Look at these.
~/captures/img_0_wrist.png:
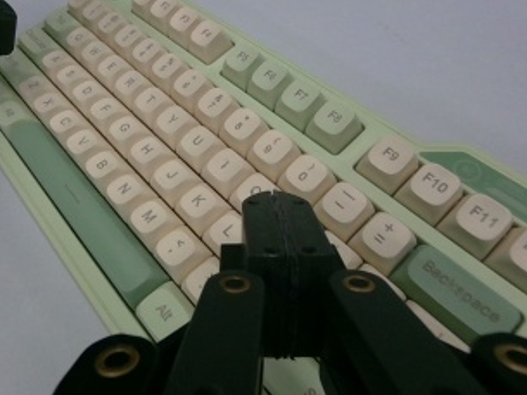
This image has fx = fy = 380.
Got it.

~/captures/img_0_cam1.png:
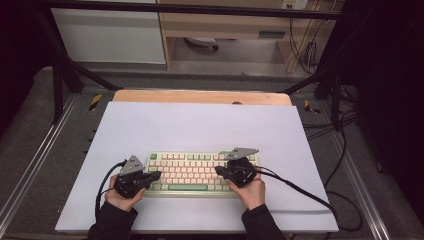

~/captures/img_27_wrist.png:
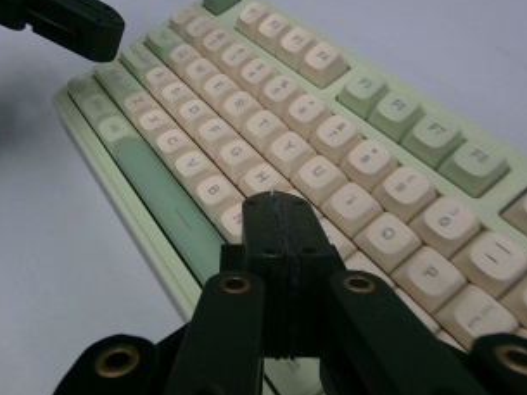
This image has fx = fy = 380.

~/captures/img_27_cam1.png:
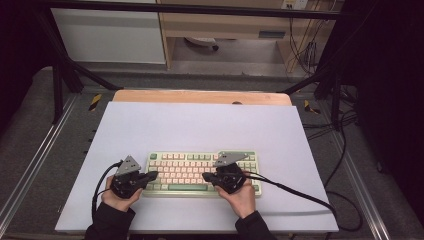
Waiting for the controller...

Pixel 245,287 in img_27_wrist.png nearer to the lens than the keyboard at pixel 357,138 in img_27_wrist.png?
yes
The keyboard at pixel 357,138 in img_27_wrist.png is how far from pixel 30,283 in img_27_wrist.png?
My estimate is 17.1 centimetres.
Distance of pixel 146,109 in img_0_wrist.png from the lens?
17.9 centimetres or so.
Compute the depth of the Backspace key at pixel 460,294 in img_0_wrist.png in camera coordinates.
Somewhere near 12.3 centimetres.
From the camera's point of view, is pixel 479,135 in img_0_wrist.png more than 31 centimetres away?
no
